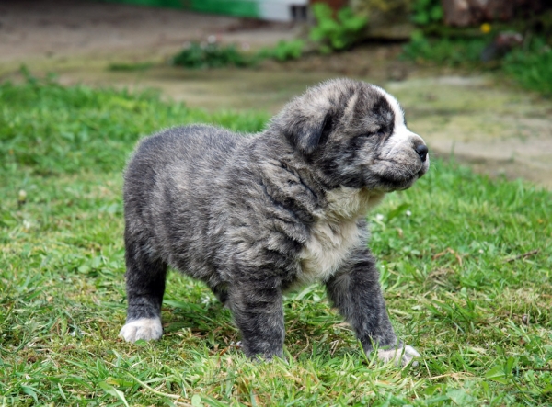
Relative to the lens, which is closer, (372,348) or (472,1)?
(372,348)

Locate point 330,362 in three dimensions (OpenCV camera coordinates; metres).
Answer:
(0.25, 0.74, 3.59)

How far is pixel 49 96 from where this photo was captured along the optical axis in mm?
8812

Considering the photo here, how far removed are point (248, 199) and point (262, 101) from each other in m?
5.76

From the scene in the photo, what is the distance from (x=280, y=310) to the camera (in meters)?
3.66

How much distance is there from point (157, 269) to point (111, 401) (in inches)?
46.2

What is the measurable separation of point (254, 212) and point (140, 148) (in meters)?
1.17

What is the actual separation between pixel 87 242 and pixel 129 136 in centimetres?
232

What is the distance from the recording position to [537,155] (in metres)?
6.89

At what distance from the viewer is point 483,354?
148 inches

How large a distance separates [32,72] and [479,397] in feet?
30.1

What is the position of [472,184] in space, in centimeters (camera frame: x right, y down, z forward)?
(153, -15, 602)

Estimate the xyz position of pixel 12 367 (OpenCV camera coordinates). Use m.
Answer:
(-1.23, 0.77, 3.60)

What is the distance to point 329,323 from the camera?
4211mm

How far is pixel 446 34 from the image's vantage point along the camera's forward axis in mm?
10906

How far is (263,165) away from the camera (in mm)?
3766

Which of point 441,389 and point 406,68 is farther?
point 406,68

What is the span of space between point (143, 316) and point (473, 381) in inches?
70.8

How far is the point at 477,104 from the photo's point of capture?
8.73 meters

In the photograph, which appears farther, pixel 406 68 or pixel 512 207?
pixel 406 68

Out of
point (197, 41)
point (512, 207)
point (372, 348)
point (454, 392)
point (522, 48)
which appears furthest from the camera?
point (197, 41)

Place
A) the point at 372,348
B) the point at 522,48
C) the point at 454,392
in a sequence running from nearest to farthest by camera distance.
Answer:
1. the point at 454,392
2. the point at 372,348
3. the point at 522,48

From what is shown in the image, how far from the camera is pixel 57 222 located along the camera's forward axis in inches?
226
